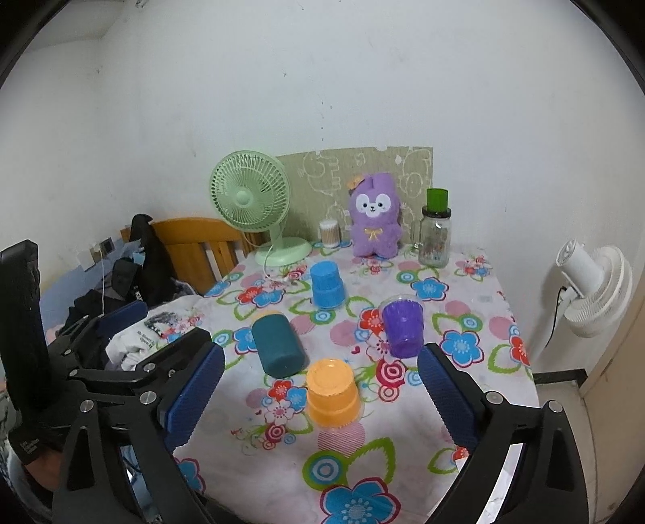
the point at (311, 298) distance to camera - 0.528m
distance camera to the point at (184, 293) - 1.047m
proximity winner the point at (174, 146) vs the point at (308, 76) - the point at (308, 76)
